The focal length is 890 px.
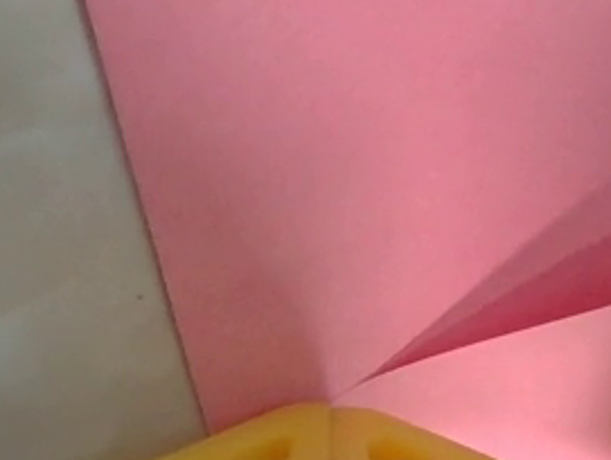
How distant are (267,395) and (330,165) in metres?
0.02

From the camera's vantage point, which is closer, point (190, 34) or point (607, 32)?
point (190, 34)

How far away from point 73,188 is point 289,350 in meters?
0.03

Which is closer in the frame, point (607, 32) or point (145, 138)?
point (145, 138)

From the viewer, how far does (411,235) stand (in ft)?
0.31

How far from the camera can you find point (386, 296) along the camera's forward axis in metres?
0.10

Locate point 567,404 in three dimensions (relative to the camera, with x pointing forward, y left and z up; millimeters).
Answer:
(116, -34, -22)

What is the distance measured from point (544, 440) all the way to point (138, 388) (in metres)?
0.06

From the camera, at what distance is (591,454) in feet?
0.40

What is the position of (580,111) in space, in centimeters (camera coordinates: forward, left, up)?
(10.2, -3.2, 1.4)

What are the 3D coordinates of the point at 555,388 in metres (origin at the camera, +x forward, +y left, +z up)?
(0.114, -0.032, -0.020)

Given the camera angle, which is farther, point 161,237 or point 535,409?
point 535,409

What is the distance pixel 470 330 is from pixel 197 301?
0.04 metres

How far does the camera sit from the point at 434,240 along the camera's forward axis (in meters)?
0.10

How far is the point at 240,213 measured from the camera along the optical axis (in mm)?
84

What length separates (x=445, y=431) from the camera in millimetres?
106

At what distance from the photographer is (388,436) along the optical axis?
8.5 centimetres

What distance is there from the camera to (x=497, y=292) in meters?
0.10

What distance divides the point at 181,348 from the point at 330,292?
16 mm

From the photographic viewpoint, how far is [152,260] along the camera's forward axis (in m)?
0.08

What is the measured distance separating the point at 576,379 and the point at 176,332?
0.06 meters
